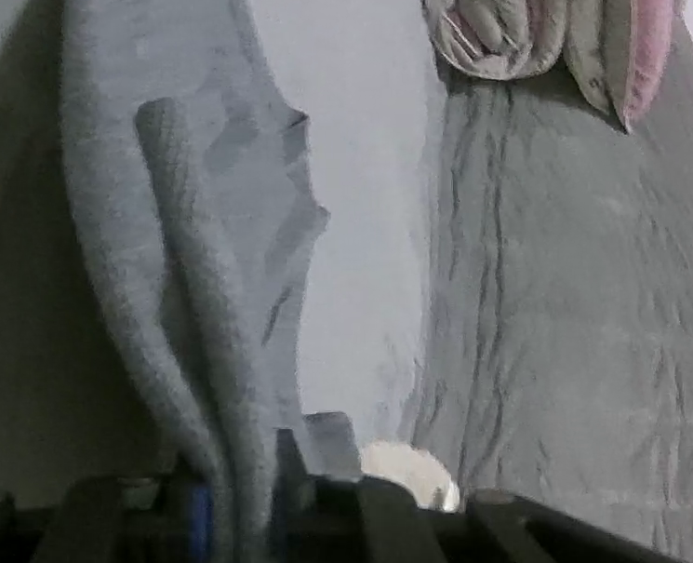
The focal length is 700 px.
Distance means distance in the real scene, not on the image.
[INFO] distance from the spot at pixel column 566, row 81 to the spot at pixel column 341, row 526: 56.3 inches
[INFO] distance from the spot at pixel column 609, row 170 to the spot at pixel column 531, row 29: 11.9 inches
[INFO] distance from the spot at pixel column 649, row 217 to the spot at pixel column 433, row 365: 20.9 inches
